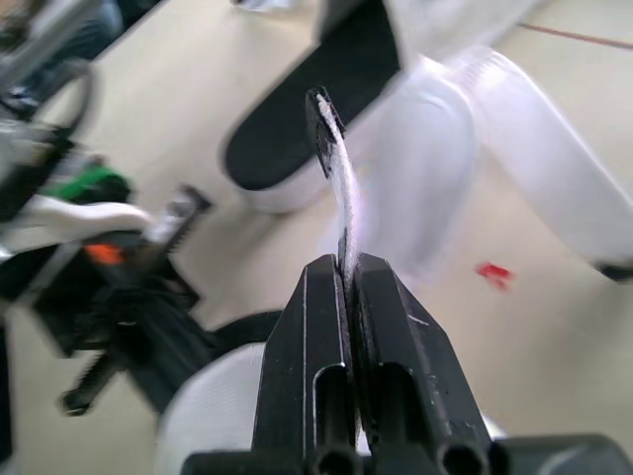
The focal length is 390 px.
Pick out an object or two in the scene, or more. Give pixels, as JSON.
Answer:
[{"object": "thin white strap", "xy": [340, 188]}]

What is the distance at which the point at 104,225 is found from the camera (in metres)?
0.17

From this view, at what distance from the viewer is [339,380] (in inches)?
2.45

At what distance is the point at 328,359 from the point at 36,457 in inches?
9.78

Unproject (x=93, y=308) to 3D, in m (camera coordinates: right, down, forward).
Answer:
(-0.087, 0.027, 0.148)

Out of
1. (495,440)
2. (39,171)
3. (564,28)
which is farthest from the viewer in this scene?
(564,28)

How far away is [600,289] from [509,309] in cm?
3.1

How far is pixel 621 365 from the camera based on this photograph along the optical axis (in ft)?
0.40

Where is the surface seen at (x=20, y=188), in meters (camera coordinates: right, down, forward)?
(-0.091, -0.016, 0.116)

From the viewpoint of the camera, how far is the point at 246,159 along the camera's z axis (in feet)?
0.77

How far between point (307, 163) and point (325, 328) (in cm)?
15.7

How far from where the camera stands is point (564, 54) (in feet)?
0.65

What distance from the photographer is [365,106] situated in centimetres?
21.9

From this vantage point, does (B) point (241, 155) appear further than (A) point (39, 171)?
Yes

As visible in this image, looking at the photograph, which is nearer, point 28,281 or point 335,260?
point 335,260

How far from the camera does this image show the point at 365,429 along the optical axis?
0.210 ft

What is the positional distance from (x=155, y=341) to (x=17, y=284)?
0.191 ft

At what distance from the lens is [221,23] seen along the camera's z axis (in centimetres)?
41.5
